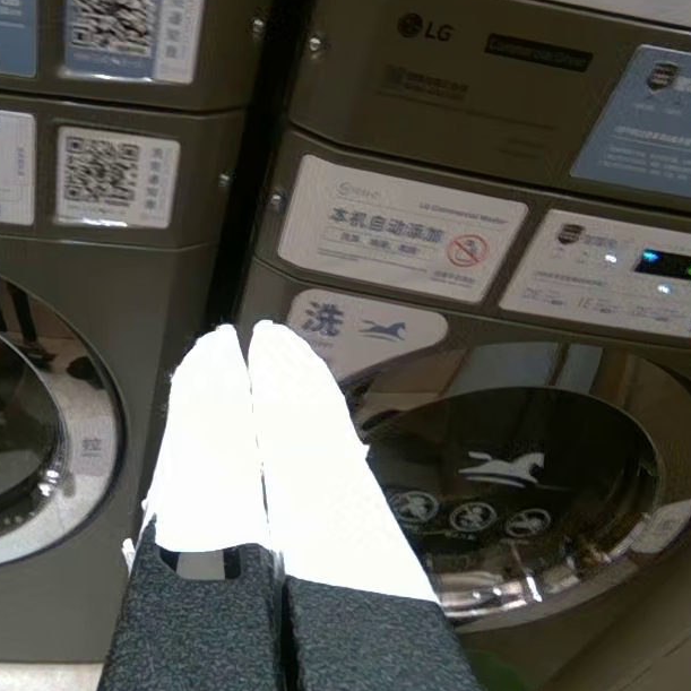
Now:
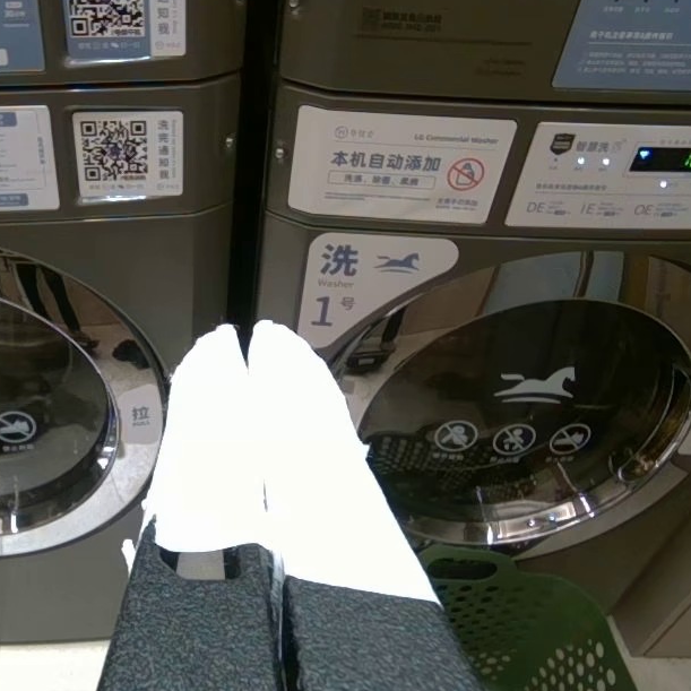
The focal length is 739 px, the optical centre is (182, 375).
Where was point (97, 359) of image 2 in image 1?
[54, 386]
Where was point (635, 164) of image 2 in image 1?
[638, 265]
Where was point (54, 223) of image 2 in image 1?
[25, 239]
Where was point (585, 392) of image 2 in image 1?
[547, 478]
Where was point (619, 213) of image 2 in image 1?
[614, 311]
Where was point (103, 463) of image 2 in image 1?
[45, 488]
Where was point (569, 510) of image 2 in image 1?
[516, 589]
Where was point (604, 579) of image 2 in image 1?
[538, 659]
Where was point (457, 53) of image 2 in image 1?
[478, 127]
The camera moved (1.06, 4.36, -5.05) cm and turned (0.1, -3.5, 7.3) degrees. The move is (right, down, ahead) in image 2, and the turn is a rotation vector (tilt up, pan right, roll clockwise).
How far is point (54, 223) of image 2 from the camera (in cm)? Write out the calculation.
Same point in image 1: (25, 239)
Lens distortion: small
With the camera's turn undone = (25, 239) rotated by (-0.1, 3.5, -7.3) degrees = (56, 260)
Shift in y = 260 - 223 = 37 px
Pixels from centre = 260 - 375 = -115 px
Depth = (focal length * move down - pixels from centre * move ahead) / shift = (739 * 4.36 - (-115) * (-5.05)) / 37 = (3222.04 - 580.75) / 37 = 2641.29 / 37 = 71.4 cm
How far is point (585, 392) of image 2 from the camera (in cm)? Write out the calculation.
Same point in image 1: (547, 478)
Lens distortion: small
With the camera's turn undone = (547, 478) rotated by (-0.1, 3.5, -7.3) degrees = (616, 431)
Shift in y = 431 - 392 = 39 px
Pixels from centre = 431 - 375 = 56 px
Depth = (focal length * move down - pixels from centre * move ahead) / shift = (739 * 4.36 - 56 * (-5.05)) / 39 = (3222.04 - (-282.8)) / 39 = 3504.84 / 39 = 89.9 cm
